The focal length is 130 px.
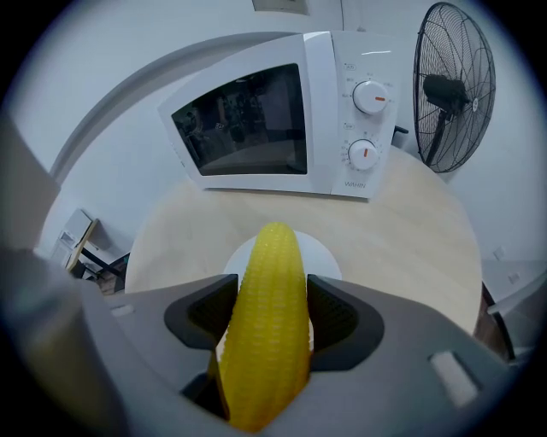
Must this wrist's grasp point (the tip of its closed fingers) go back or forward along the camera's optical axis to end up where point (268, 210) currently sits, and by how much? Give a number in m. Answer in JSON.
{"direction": "forward", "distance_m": 0.148}

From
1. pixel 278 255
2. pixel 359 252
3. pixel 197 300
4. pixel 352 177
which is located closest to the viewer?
pixel 197 300

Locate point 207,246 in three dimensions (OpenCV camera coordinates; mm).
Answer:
(-124, 60, 220)

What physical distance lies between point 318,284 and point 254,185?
0.800 ft

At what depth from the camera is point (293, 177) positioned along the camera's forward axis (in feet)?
0.760

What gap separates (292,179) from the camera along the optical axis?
234 millimetres

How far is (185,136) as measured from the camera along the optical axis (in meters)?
0.228

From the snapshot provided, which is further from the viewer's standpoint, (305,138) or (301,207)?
(301,207)

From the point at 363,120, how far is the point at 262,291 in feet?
0.688

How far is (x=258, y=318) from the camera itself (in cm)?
6.1

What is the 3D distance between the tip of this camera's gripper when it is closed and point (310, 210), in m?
0.160

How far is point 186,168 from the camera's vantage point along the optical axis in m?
0.305

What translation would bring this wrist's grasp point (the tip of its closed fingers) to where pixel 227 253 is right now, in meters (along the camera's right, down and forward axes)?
(-0.070, 0.013, 0.098)

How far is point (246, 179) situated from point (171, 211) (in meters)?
0.264

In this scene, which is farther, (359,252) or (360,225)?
(360,225)

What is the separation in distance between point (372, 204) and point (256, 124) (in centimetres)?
25.5

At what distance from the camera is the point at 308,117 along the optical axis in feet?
0.481

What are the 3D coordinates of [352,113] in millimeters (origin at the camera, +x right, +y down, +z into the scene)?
(97, -124, 120)

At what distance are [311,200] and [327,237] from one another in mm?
89

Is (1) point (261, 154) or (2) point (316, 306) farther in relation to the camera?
(1) point (261, 154)

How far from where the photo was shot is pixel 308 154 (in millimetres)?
189

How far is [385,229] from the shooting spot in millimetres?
177

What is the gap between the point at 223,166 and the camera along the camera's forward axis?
0.268 m

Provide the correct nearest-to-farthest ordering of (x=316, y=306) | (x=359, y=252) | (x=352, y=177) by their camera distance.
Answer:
(x=316, y=306), (x=359, y=252), (x=352, y=177)

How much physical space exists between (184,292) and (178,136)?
336mm

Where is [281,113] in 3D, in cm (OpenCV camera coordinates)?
(1.1, -14.4, 15.8)

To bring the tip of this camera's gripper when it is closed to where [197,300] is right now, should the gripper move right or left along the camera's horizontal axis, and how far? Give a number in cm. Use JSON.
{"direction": "left", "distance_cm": 2.9}
